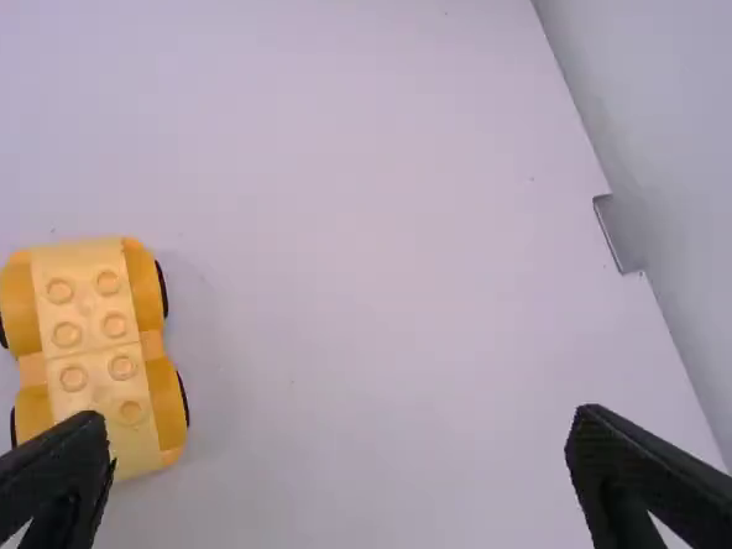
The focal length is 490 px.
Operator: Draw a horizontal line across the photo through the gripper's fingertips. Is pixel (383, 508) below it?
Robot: yes
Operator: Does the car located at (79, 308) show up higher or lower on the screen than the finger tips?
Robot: higher
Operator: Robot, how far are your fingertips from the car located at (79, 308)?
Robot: ~123 millimeters
